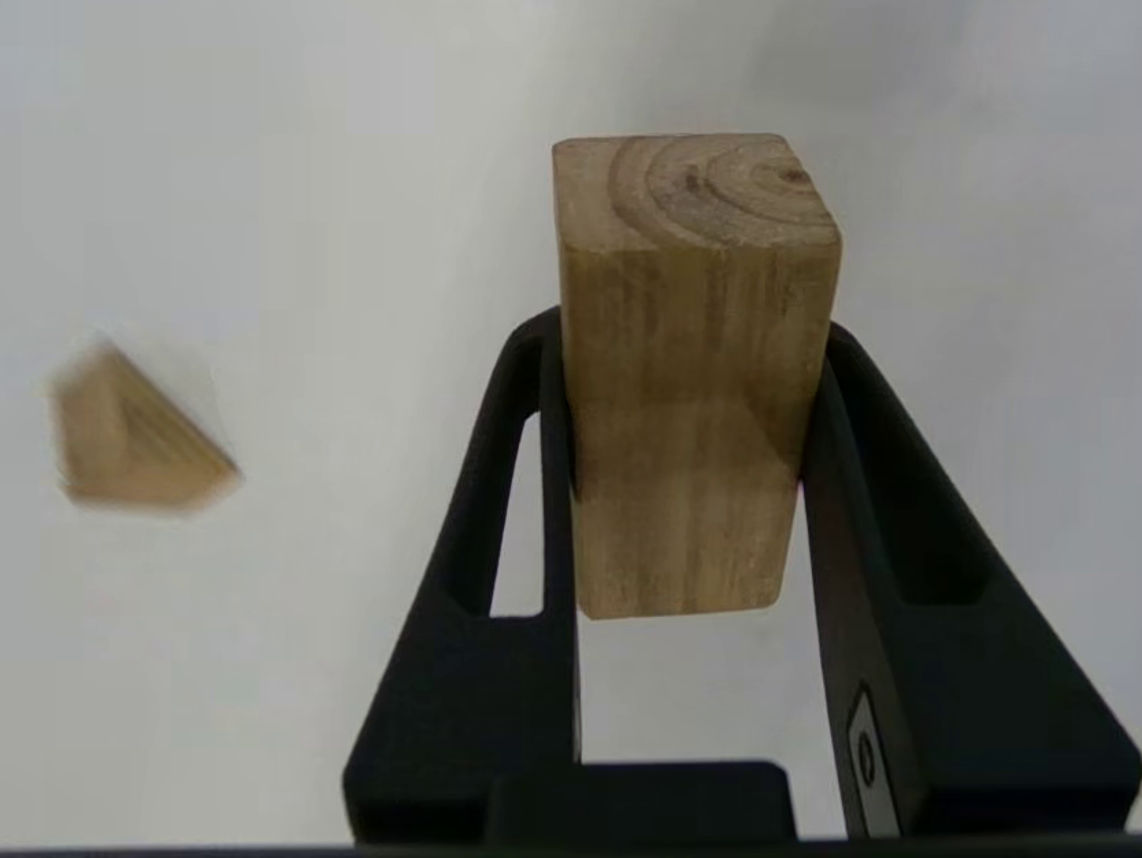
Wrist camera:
Prompt: Which is closer: the small triangular block near (x=138, y=448), the arched block near (x=690, y=380)?
Response: the arched block

Prompt: Tell me if the arched block near (x=690, y=380) is wider than 0.5 inches.
Response: yes

Prompt: Measure the arched block near (x=690, y=380) for me, longest side.
Response: 2.5 inches

Prompt: How much is the distance from the arched block near (x=690, y=380) to the small triangular block near (x=138, y=448)?
Response: 7.4 inches

